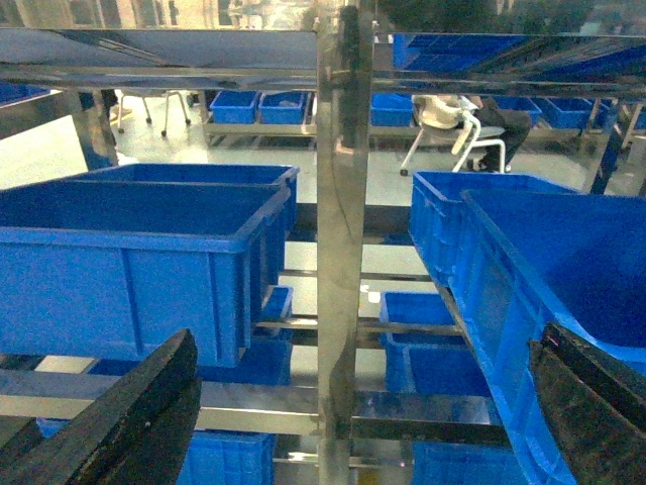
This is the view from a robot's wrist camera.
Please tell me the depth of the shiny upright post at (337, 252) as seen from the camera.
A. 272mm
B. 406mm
B
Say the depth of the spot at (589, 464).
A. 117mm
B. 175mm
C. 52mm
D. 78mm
D
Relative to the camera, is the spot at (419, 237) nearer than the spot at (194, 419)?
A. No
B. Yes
A
